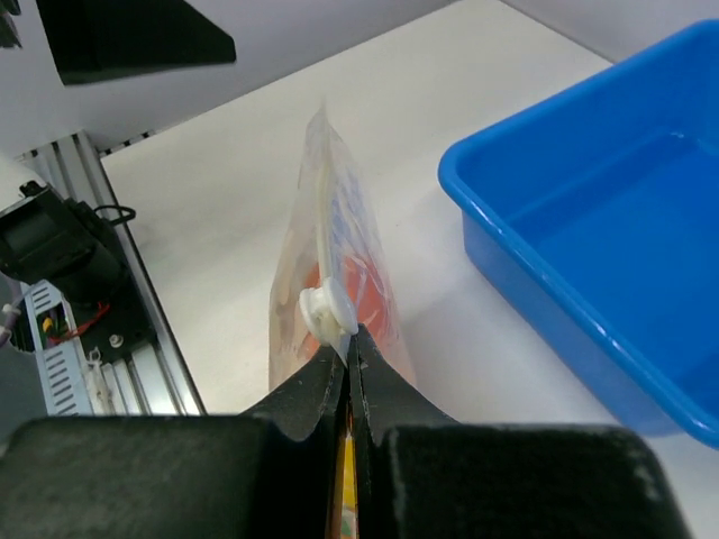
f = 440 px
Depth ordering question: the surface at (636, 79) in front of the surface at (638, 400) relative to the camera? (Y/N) N
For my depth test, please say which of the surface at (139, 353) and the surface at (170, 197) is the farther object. surface at (170, 197)
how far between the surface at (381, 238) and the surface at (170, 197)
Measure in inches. 11.3
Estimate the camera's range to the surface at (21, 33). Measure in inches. 21.4
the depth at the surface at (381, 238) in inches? 19.8
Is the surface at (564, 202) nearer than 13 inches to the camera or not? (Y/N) N
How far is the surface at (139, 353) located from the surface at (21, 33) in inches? 17.3
